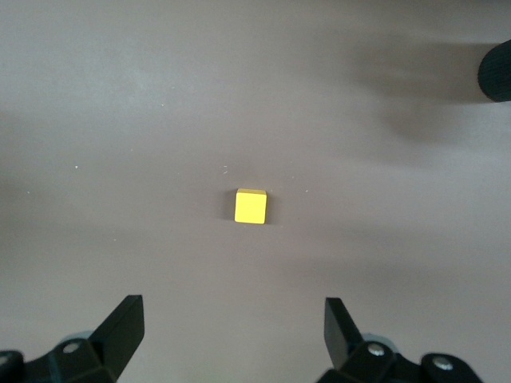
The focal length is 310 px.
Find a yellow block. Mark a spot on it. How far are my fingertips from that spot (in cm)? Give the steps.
Where the fingertips would meet: pixel (237, 305), depth ≈ 16.4 cm
Yellow block: pixel (251, 201), depth ≈ 51.0 cm
Forward = object depth − fingertip depth = 51.0 − 16.4 = 34.6 cm
Right of the fingertips ≈ 0.0 cm
Down from the fingertips ≈ -4.5 cm
Straight-line distance = √(forward² + right² + down²) = √(34.6² + 0.0² + (-4.5)²) = 34.9 cm
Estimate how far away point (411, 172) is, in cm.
54.6
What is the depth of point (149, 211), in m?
0.561
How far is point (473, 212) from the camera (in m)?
0.557
